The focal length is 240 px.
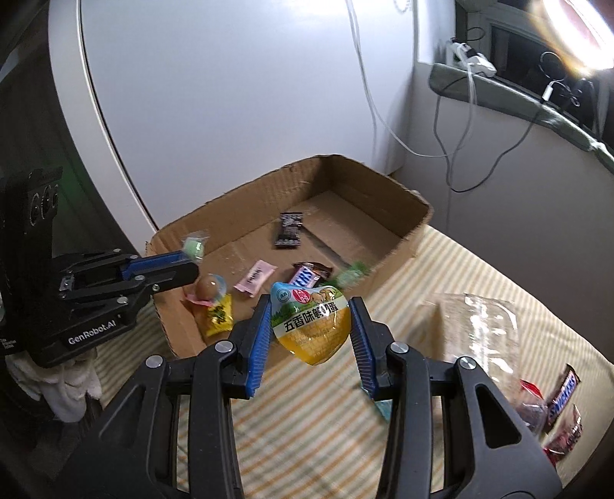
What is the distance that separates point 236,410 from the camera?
0.503ft

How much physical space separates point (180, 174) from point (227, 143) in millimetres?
74

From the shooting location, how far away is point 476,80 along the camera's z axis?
32.0 centimetres

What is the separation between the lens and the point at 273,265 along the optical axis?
0.255m

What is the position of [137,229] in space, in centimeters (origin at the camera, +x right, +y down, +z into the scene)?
(-22.0, -1.6, 24.8)

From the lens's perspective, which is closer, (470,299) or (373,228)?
(470,299)

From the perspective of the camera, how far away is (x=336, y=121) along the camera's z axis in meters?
0.386

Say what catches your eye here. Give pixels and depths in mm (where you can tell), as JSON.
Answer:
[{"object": "pink packet", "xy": [255, 278], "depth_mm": 235}, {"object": "black bar", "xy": [288, 230], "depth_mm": 276}, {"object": "yellow packet", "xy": [219, 315], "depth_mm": 202}, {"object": "striped cloth", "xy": [307, 422], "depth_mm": 145}, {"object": "clear plastic bag", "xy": [480, 326]}]

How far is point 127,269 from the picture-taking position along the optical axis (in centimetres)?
14.0

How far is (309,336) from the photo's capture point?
4.03 inches

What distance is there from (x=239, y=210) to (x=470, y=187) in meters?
0.546

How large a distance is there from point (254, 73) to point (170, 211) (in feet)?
0.702

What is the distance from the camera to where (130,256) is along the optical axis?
0.150m

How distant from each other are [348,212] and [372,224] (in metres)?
0.037

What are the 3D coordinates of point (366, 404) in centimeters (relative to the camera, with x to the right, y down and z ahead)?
(4.6, 13.0, 15.3)

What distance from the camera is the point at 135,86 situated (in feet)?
0.519

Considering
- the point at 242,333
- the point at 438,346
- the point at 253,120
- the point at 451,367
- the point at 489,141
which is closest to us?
the point at 451,367

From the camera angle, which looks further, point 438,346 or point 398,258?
point 398,258
